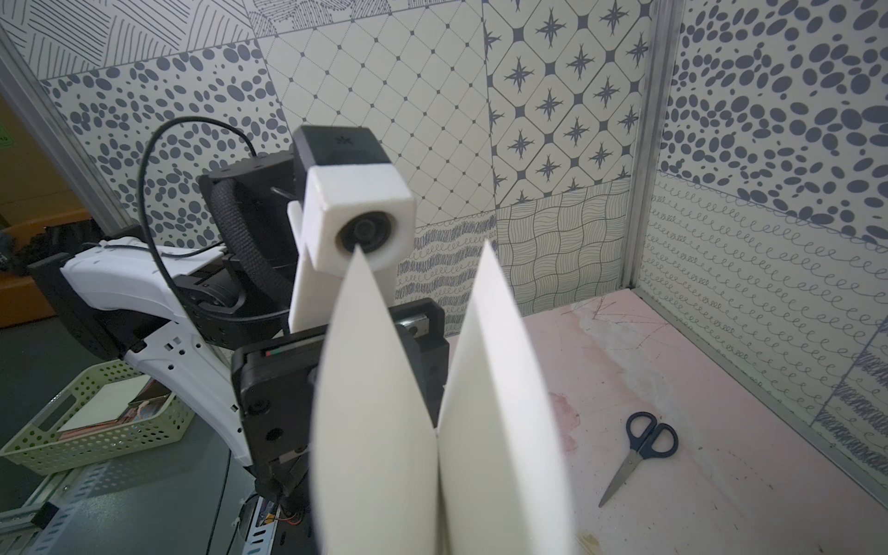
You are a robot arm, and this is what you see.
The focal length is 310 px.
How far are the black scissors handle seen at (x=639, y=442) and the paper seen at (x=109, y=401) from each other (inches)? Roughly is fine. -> ~42 in
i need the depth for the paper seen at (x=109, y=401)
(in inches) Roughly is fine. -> ~27 in
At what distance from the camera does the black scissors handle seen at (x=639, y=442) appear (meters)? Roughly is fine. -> ~0.48 m
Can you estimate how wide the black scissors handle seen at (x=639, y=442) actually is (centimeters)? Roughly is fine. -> ~7 cm
